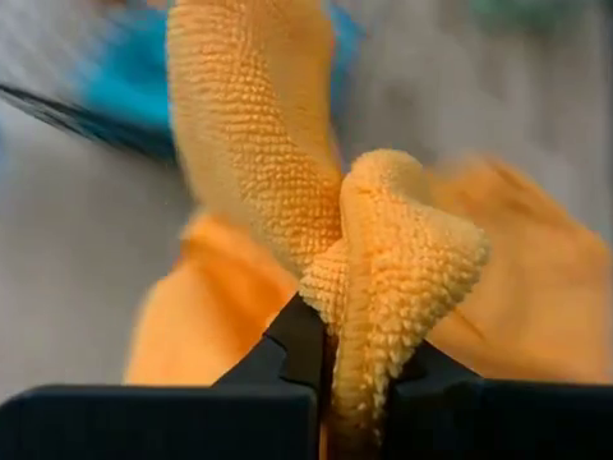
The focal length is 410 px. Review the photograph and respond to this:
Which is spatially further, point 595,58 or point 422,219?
point 595,58

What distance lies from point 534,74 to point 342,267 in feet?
1.651

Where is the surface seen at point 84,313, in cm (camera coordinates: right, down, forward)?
(-19.4, 7.3, 35.3)

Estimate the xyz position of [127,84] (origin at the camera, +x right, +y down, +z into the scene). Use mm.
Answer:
(-126, -102, 286)

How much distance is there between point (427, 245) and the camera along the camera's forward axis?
0.083 metres

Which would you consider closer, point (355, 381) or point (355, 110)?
point (355, 381)

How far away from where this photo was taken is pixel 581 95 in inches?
19.03

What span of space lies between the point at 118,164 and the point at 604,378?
45.8 cm

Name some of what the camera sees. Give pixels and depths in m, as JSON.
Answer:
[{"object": "orange towel", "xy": [373, 345], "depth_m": 0.072}]

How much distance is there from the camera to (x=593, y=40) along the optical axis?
19.95 inches

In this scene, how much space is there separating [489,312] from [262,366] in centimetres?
31.1

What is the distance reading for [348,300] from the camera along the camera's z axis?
0.083 meters

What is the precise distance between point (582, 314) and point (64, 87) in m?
0.523

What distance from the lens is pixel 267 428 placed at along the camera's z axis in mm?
35

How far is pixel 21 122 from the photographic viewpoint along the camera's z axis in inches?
15.43

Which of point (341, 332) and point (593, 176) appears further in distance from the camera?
point (593, 176)

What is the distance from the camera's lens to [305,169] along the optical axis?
4.22 inches

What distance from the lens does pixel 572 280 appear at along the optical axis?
1.187 ft
